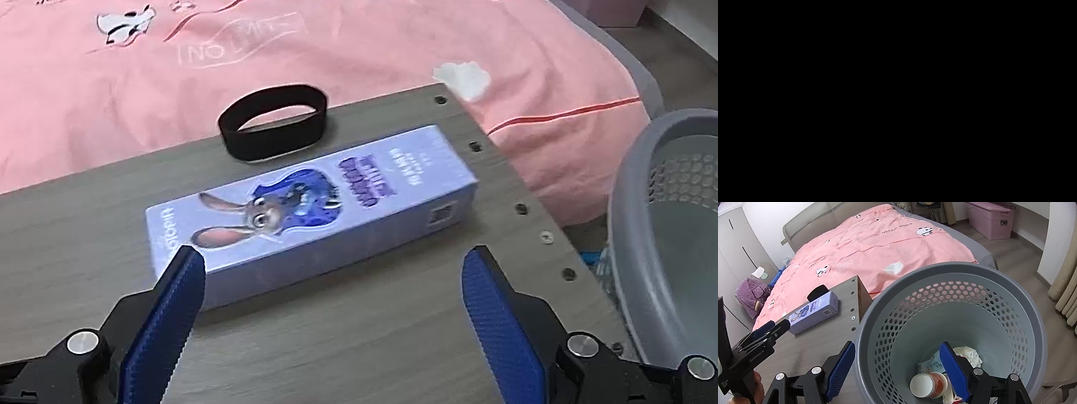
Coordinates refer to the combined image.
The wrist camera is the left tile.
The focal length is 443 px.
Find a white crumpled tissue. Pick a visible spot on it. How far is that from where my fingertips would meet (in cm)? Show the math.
Where the fingertips would meet: at (332, 267), depth ≈ 13.1 cm
White crumpled tissue: at (464, 77), depth ≈ 44.9 cm
Forward = object depth − fingertip depth = 44.9 − 13.1 = 31.8 cm
Right of the fingertips ≈ 13.9 cm
Down from the fingertips ≈ -11.4 cm
Total distance = √(forward² + right² + down²) = √(31.8² + 13.9² + (-11.4)²) = 36.5 cm
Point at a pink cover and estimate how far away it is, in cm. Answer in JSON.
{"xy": [259, 7], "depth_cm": 47.3}
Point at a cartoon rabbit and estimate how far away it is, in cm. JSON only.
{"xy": [313, 207], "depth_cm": 19.1}
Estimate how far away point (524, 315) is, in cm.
8.4
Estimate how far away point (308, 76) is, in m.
0.42
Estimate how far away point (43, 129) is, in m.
0.36
